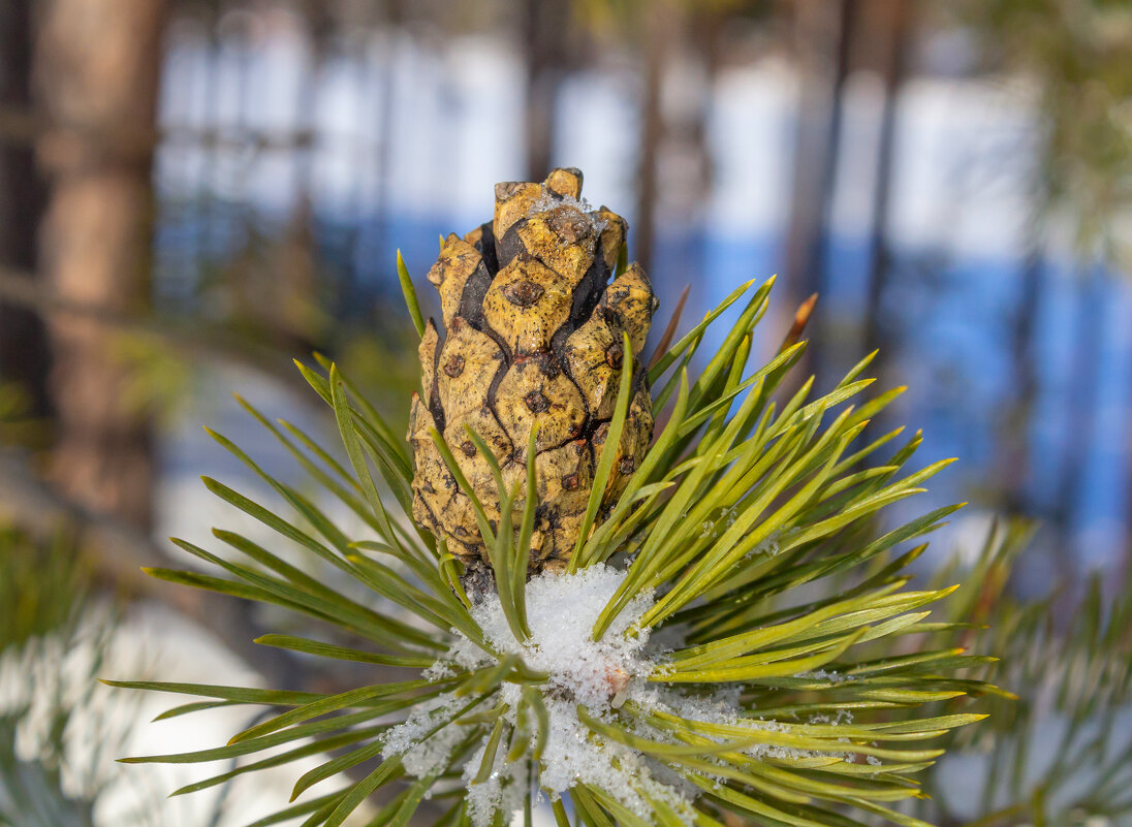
From the camera, how far is the pine cone in m?
=> about 0.116 m
Camera distance of the spot at (544, 576) in m?
=> about 0.127 m
What's the length of the vector from the spot at (544, 576) to the pine cone at (531, 366) in m?
=> about 0.026 m
I'd like the distance from the camera to the spot at (489, 288). [m]
=> about 0.120 m
If I'm looking through this camera, how far away is the spot at (507, 223) in m?
=> about 0.122 m
What depth does the camera see the spot at (463, 359) at in m?
=> about 0.119 m
Tell me how far it is between the spot at (489, 288) and the spot at (507, 223). [m]
=> about 0.008 m
